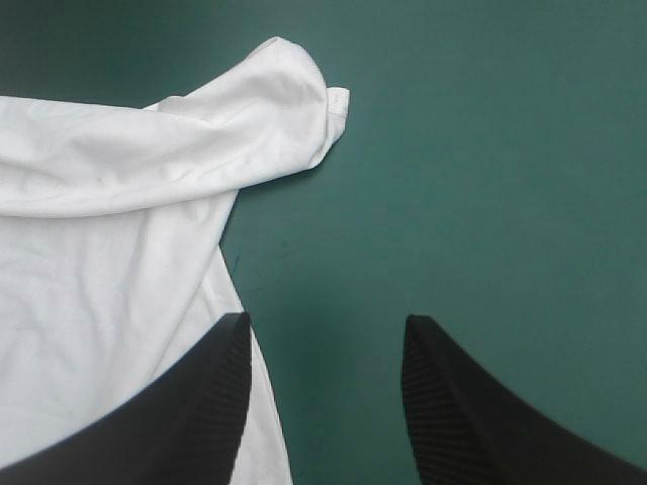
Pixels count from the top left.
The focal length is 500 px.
### distance from fingertips to the shirt @ column 293, row 100 in cm? Digits only.
28.2

